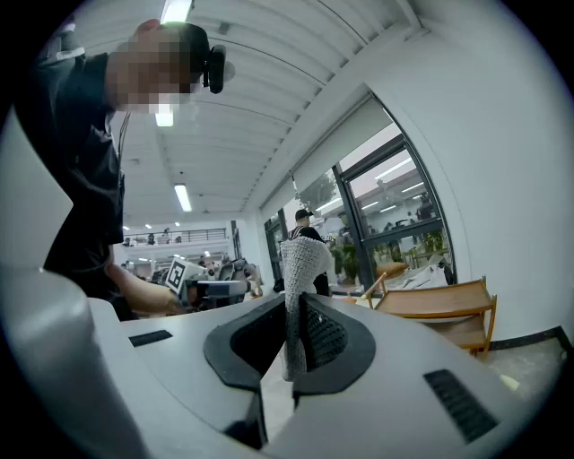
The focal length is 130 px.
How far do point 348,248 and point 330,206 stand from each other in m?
0.63

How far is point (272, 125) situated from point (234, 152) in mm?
796

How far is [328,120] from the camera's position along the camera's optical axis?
140.8 centimetres

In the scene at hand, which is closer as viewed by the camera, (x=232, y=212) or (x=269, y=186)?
(x=269, y=186)

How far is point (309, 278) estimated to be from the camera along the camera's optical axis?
0.10 meters

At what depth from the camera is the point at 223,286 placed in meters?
0.24

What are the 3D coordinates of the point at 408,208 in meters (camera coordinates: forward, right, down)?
(1.026, 1.079, -0.185)

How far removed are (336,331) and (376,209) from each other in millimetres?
1545

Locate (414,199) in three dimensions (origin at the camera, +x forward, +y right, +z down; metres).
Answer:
(0.970, 1.114, -0.262)

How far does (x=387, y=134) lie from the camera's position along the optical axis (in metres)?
1.05

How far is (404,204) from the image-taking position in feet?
3.46

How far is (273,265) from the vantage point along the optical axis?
3.53m

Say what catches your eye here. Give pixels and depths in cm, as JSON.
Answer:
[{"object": "cloth", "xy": [302, 265], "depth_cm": 10.2}]

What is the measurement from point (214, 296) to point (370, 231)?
1.55 m

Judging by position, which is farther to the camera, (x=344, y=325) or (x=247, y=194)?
(x=247, y=194)

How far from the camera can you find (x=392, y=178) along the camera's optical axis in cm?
112.3

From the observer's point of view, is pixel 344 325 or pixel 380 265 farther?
pixel 380 265

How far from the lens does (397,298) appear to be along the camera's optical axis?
2.219 ft
